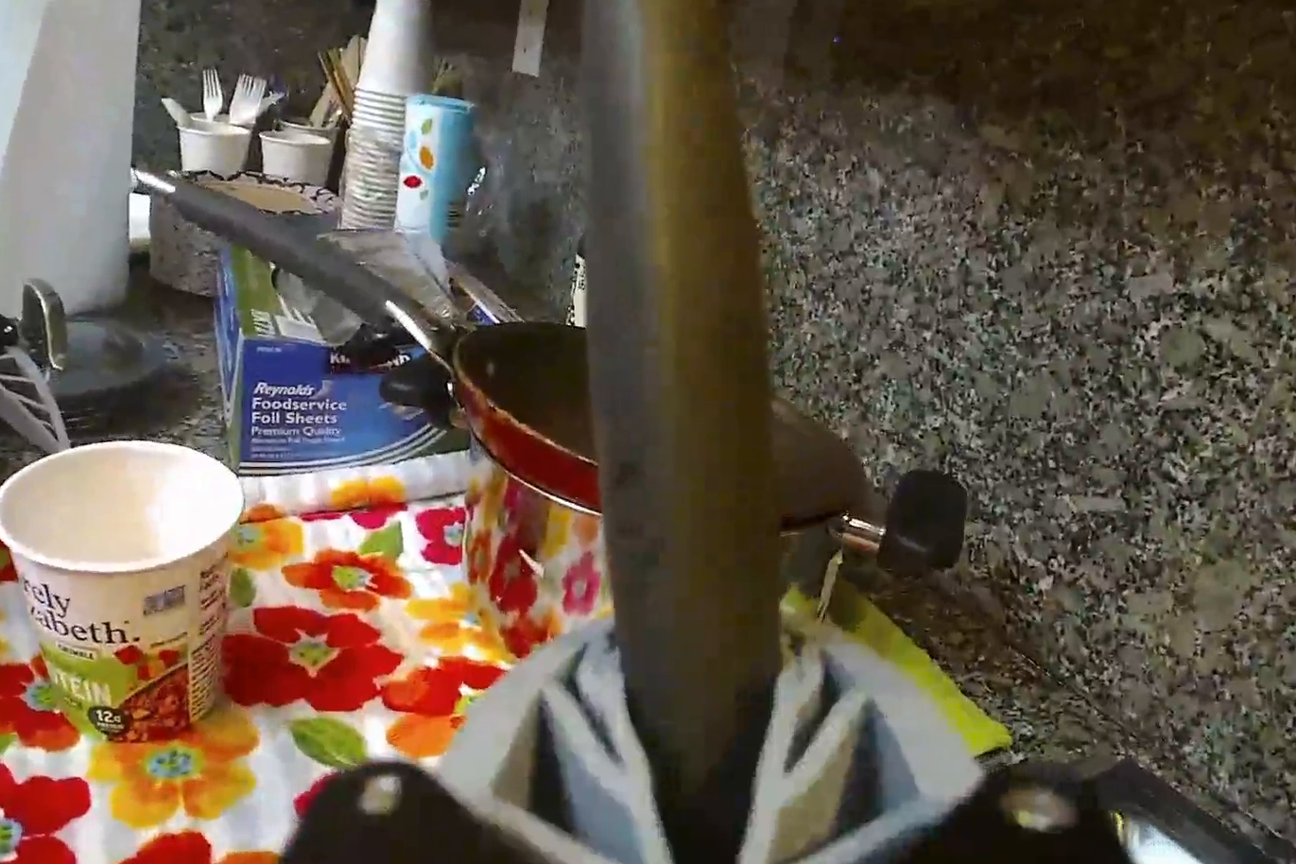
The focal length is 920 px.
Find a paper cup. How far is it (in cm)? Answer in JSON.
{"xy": [118, 529], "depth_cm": 35.4}
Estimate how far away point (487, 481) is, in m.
0.414
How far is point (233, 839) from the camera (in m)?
0.303
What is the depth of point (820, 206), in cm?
66.2
